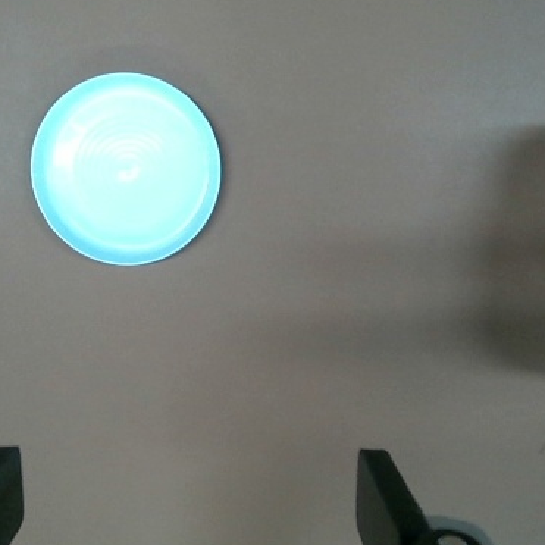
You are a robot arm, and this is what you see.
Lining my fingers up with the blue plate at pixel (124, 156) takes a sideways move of 0.091 metres to the left.
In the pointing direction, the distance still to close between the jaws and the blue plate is 0.415 metres.
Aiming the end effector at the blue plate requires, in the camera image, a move up.
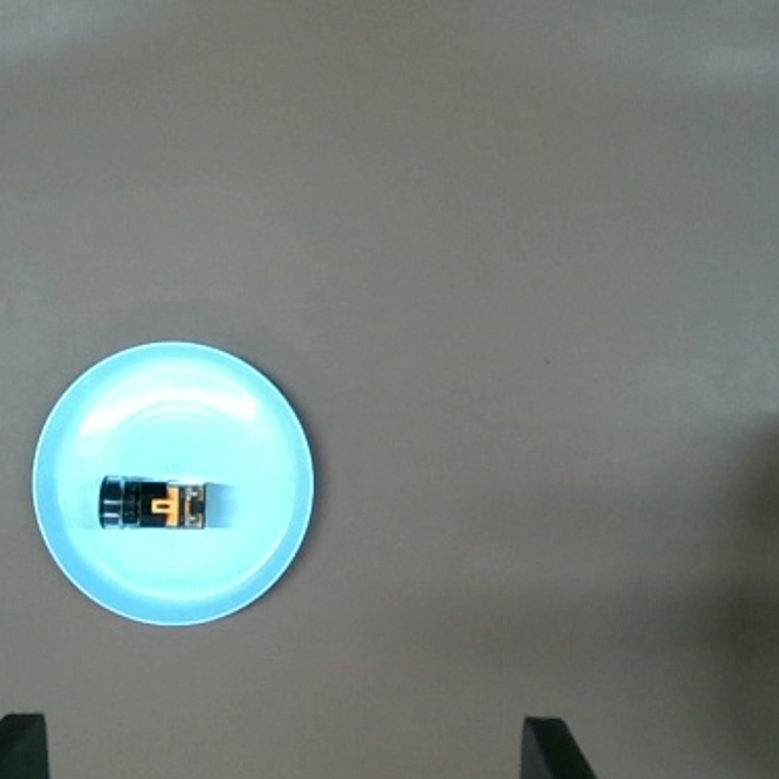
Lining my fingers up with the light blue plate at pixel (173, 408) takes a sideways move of 0.098 metres to the left.
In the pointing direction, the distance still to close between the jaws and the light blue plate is 0.381 metres.
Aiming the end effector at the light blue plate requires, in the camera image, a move up.
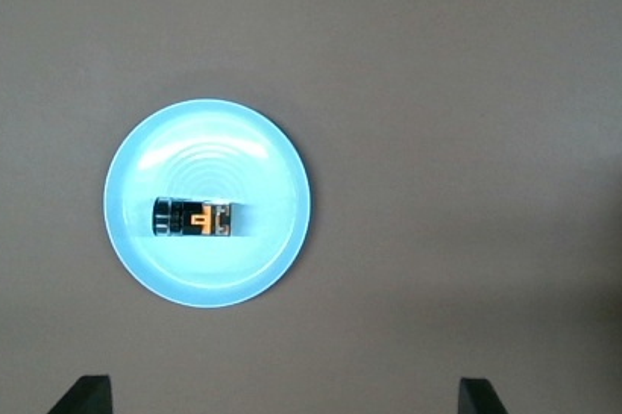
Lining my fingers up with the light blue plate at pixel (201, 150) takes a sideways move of 0.100 metres to the left.
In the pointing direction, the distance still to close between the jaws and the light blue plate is 0.378 metres.
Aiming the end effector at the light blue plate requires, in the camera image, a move up.
